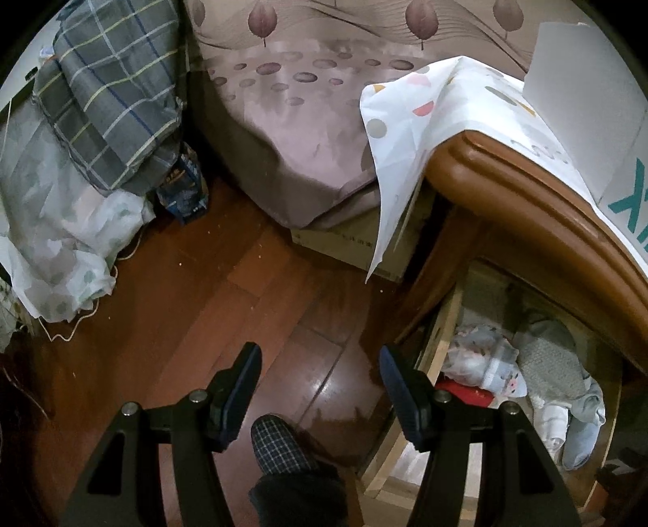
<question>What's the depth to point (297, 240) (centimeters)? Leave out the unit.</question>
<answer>65.3</answer>
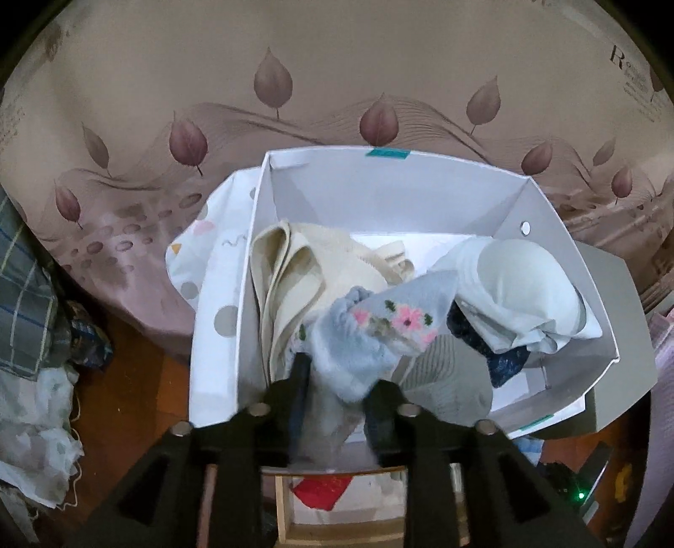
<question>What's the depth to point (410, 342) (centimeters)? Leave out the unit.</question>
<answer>9.1</answer>
